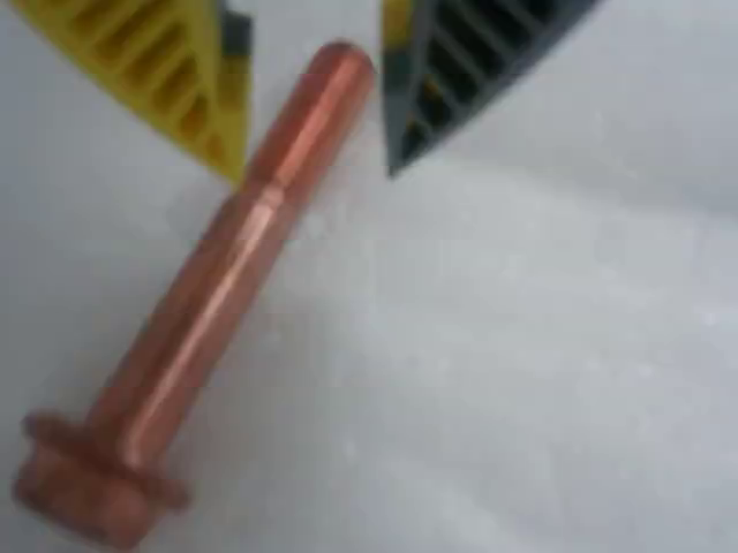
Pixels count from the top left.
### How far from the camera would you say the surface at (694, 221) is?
About 17.3 centimetres.

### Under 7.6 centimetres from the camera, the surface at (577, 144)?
No.

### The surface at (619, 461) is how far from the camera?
About 18.9 centimetres.

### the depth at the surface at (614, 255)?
About 17.6 centimetres.

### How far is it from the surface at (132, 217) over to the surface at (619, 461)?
About 19.4 centimetres.

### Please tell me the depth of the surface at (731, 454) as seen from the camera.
About 19.0 centimetres.

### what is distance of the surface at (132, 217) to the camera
About 18.2 centimetres.

